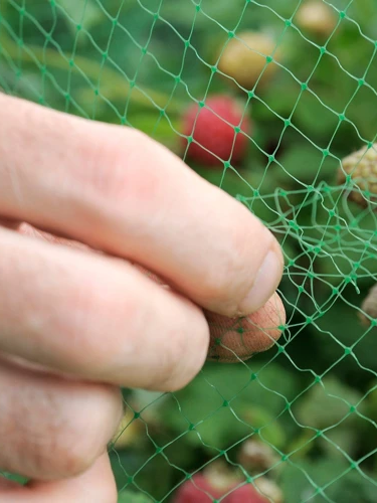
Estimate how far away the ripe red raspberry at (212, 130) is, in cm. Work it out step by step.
Edge pixels: (216, 94), (216, 166)
Actual size ~ 2.5 cm
Size in the image = 166 - 94 = 72 px
Focal length ~ 1250 px
Depth = focal length * actual size / size in the image = 1250 * 2.5 / 72 = 43.4 cm
